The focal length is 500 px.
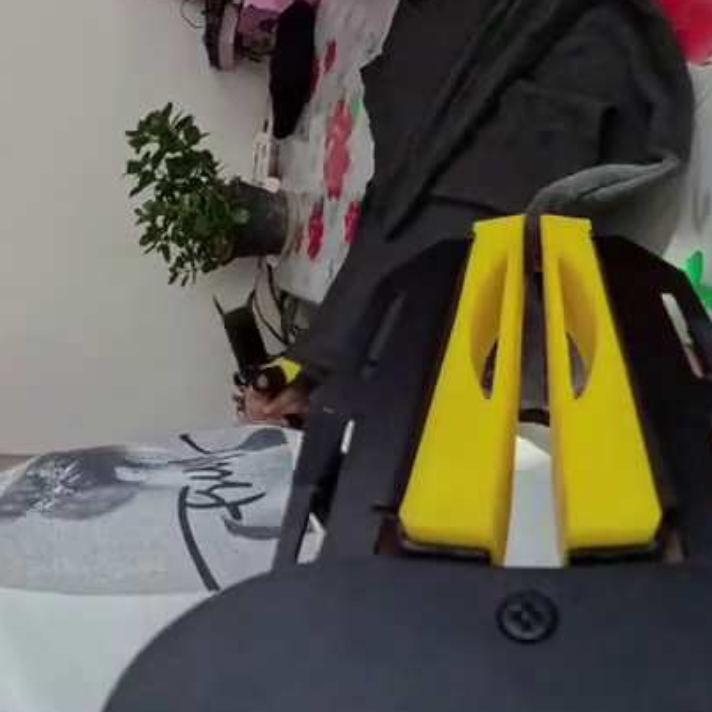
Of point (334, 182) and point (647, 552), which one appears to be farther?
point (334, 182)

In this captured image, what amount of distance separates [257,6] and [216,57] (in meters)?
0.281

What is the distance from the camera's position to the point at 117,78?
1.322 m

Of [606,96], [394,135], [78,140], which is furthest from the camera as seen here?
[78,140]

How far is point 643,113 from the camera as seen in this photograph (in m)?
0.233

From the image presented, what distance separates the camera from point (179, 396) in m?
1.619

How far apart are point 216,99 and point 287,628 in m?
1.650

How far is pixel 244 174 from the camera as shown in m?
1.515

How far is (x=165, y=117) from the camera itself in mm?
1050

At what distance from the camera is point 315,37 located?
1076 mm

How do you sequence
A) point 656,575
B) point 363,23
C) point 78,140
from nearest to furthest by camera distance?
1. point 656,575
2. point 363,23
3. point 78,140

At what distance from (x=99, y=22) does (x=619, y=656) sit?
1.790 meters

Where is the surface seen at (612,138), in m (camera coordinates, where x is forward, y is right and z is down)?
(0.264, 0.160, -0.136)

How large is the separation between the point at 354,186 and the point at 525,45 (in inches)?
19.01

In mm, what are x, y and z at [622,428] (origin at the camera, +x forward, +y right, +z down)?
(67, 38, 12)

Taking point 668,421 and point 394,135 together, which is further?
point 394,135

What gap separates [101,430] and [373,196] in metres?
1.337

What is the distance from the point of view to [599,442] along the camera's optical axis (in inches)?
2.64

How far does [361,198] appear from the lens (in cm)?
75.4

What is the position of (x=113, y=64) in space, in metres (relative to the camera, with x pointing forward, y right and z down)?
(1.307, -0.804, -0.809)

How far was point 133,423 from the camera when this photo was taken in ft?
5.243

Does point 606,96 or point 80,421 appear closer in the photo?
point 606,96

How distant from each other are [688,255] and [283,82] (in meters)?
1.133
